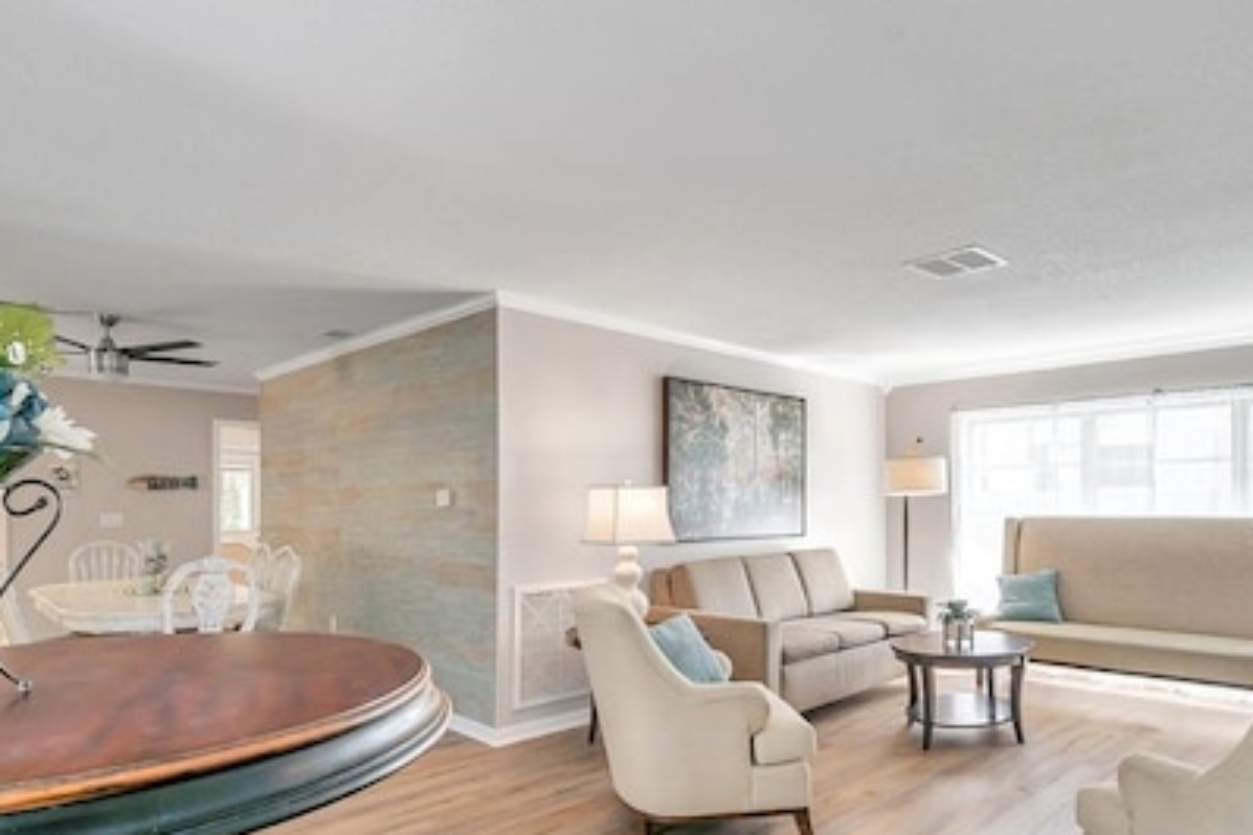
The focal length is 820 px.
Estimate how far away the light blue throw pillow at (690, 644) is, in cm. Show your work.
Opposite edges: (663, 619), (717, 683)
Physical size ≈ 33.1 cm
Apparent size = √((717 − 663)² + (683 − 619)²) = 84 px
Distance = focal length × physical size / apparent size = 820 × 33.1 / 84 = 323.1 cm
